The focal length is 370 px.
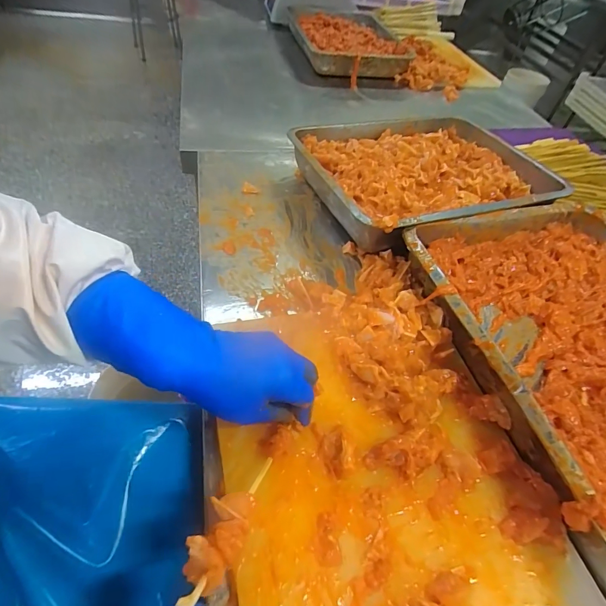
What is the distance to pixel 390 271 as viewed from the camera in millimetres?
485

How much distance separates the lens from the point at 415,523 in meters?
0.321

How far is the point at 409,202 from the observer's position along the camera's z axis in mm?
564

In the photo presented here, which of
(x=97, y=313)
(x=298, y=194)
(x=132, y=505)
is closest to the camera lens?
(x=97, y=313)

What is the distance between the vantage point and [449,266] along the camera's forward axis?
0.500 m

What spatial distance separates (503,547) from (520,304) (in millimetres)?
311

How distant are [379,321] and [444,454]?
150mm

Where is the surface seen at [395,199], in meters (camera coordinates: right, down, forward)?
(0.138, -0.153, 0.557)

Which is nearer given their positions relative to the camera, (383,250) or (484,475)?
(484,475)

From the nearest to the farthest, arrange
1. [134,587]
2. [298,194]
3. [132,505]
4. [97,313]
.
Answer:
1. [97,313]
2. [134,587]
3. [132,505]
4. [298,194]

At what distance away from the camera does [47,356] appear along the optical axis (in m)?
0.301

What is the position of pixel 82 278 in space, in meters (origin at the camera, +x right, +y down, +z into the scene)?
(-0.160, -0.018, 0.273)

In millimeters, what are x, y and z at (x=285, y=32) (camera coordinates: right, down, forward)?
(-59, -909, 1260)

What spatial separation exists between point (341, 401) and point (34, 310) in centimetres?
27.2

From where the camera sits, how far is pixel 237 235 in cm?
54.4

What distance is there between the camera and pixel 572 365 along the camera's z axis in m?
0.443

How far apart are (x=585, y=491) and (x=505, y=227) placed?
1.191 ft

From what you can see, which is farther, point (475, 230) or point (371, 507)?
point (475, 230)

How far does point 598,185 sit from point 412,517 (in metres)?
0.726

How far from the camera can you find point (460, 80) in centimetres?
107.1

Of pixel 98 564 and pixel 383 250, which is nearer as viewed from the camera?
pixel 98 564

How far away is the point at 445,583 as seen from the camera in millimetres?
289

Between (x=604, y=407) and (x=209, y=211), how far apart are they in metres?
0.555
